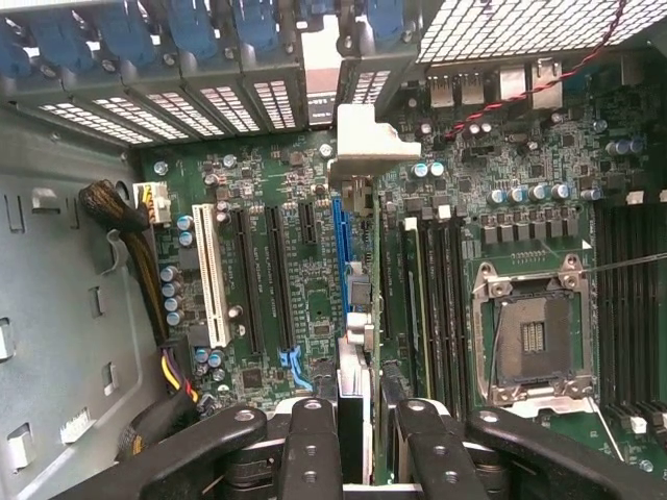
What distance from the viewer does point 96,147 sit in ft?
0.68

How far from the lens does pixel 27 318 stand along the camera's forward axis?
149 mm

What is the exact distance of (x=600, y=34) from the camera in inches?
7.75

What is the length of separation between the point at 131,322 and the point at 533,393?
24.8 centimetres

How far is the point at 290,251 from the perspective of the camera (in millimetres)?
253

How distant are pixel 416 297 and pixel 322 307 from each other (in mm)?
58

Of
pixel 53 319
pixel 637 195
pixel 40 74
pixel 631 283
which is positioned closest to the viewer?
pixel 40 74

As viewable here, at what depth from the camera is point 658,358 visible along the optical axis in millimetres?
265

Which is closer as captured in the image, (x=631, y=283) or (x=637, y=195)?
(x=637, y=195)

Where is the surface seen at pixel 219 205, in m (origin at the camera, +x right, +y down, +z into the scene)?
(-0.066, -0.029, 0.238)

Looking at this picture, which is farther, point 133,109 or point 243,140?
point 243,140

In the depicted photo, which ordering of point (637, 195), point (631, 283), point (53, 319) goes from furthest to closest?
point (631, 283) → point (637, 195) → point (53, 319)

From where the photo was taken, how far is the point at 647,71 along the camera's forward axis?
0.25m

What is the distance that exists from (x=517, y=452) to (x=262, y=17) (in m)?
0.14

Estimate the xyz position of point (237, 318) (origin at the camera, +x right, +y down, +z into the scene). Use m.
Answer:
(-0.059, 0.039, 0.255)

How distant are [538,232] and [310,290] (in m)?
0.14

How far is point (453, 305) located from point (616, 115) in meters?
0.16

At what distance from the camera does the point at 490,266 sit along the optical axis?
0.26 metres

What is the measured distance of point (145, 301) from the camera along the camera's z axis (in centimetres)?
24.4

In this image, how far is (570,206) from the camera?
10.09 inches

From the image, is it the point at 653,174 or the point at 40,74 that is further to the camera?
the point at 653,174

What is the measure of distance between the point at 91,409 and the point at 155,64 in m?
0.15

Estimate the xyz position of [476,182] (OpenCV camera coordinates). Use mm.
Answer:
(89, -45, 253)
